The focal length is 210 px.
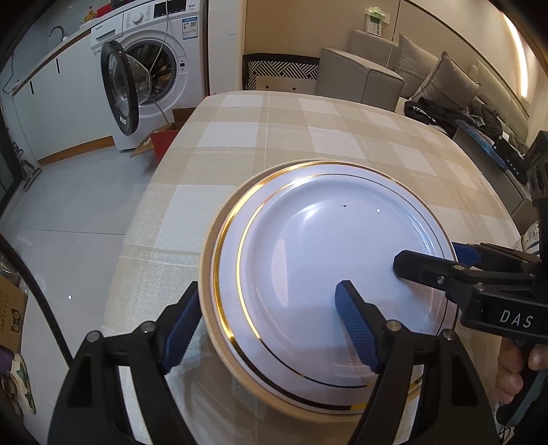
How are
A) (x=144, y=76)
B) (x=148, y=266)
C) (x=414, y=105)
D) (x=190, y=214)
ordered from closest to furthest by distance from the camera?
(x=148, y=266)
(x=190, y=214)
(x=144, y=76)
(x=414, y=105)

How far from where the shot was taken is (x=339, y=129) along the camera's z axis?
301 millimetres

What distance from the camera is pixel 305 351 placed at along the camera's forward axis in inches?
4.05

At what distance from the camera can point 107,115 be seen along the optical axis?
0.815m

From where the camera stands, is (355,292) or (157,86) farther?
(157,86)

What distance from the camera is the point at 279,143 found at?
25.3 centimetres

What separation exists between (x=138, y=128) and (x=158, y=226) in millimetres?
1091

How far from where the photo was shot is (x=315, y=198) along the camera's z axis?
0.503 ft

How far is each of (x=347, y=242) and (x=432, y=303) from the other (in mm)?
82

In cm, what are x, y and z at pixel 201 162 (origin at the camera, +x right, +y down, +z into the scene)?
(-8.1, -7.4, 22.1)

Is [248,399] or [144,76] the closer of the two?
[248,399]

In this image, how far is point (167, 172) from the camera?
20.9cm

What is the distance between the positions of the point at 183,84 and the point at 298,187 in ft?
3.187

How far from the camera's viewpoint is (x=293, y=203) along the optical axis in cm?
14.8

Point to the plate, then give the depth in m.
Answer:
(329, 260), 0.135 m

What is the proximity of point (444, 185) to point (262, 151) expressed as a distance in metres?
0.288

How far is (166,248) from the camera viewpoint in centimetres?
15.3

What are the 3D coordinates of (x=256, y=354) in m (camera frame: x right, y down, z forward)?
(-0.008, 0.065, 0.094)
